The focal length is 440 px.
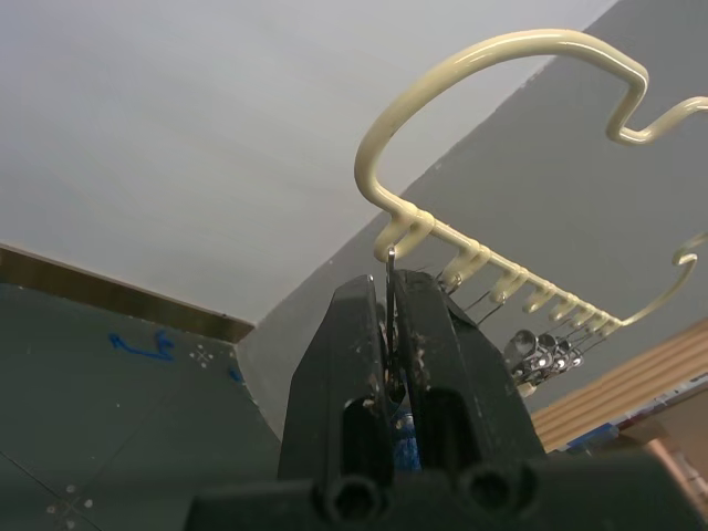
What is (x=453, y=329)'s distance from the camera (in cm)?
7.4

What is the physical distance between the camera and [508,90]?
3.153 ft

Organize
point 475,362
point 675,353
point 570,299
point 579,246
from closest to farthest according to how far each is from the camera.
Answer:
point 475,362
point 570,299
point 675,353
point 579,246

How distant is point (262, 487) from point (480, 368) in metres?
0.036

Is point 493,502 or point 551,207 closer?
point 493,502

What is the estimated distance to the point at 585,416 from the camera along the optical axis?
0.491m

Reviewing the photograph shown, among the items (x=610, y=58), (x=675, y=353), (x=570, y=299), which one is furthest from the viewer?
(x=675, y=353)

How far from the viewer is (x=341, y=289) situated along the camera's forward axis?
0.096 meters

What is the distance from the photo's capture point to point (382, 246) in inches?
4.42

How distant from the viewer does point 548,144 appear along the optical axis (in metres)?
0.861

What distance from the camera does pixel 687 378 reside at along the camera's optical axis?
454 millimetres

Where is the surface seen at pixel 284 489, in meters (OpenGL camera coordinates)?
(-0.009, -0.027, -0.053)

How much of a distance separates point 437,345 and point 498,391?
1.1 cm

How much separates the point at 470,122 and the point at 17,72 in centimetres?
84.2

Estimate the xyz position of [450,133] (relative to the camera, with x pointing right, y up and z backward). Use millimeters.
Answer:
(217, 299, -999)

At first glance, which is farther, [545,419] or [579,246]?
[579,246]

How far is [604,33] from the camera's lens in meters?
0.856

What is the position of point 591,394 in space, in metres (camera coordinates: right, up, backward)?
(0.264, -0.145, -0.490)

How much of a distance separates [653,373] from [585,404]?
0.076m

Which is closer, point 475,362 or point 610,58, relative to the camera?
point 475,362

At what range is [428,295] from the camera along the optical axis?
8.3 cm

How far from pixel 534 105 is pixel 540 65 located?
112 millimetres
